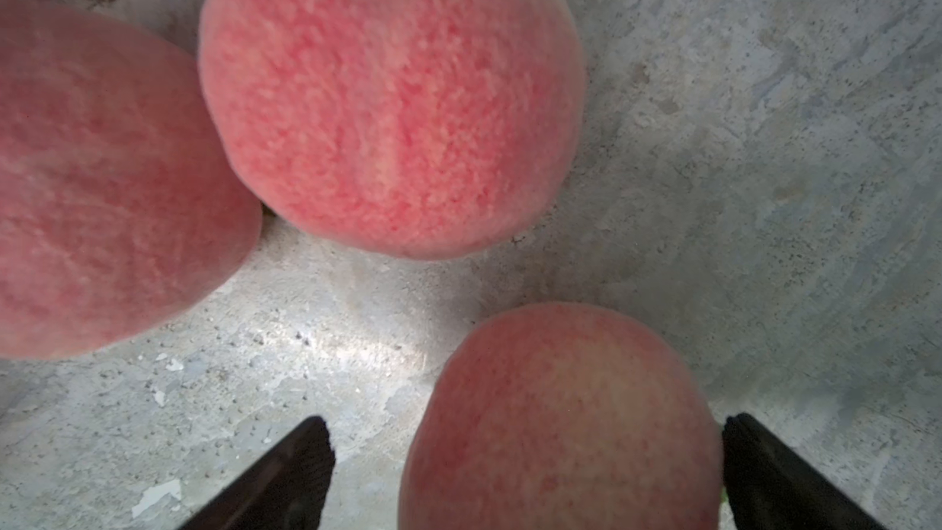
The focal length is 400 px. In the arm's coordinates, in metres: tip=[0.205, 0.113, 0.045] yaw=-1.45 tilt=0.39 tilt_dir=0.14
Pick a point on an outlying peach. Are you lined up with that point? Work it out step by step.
Outlying peach: at (556, 449)
Spot straight below the gripper: (519, 437)
Error right in the picture ~ 0.006 m
Error up in the picture ~ 0.011 m (as if seen from straight overhead; perspective puts the point's pixel below the landing spot)
Picture right, in the arm's axes = (cos(yaw), sin(yaw)) = (cos(-1.45), sin(-1.45)) = (0.121, -0.993)
Picture up, in the arm's axes = (-sin(yaw), cos(yaw)) = (0.993, 0.121)
Move = error right * picture right + error up * picture up = 0.006 * (0.121, -0.993) + 0.011 * (0.993, 0.121) = (0.012, -0.005) m
New position = tip + move = (0.205, 0.113) + (0.012, -0.005) = (0.217, 0.108) m
Length of the move = sqrt(0.012**2 + (-0.005)**2) = 0.013 m
Lined up (within 0.02 m)? 0.013 < 0.02, so yes
